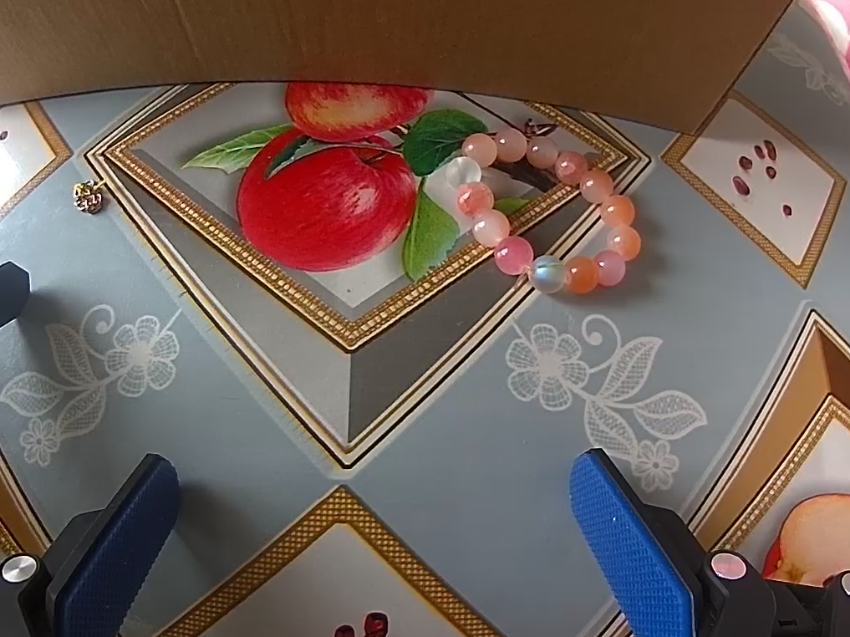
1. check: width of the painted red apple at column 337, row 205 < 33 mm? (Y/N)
N.
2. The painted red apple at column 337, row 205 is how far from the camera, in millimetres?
139
